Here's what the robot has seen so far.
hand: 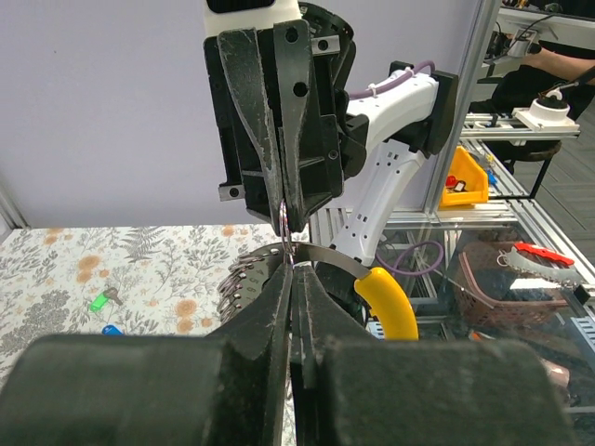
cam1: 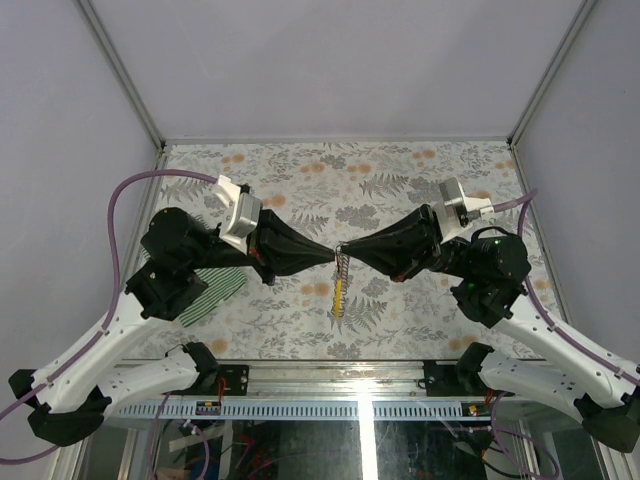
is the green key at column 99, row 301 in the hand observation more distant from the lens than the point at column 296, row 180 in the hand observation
Yes.
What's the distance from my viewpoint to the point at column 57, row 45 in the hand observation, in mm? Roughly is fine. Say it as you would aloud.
Six hundred fifty-six millimetres.
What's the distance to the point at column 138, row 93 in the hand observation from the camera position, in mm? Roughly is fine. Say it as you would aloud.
Seven hundred sixteen millimetres.
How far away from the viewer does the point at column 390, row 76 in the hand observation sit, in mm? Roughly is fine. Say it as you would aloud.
Four hundred sixty-nine millimetres.
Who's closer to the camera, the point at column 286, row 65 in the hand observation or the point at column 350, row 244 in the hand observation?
The point at column 286, row 65 in the hand observation.
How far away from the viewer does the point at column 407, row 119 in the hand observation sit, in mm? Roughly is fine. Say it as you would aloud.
Four hundred fifty-nine millimetres.
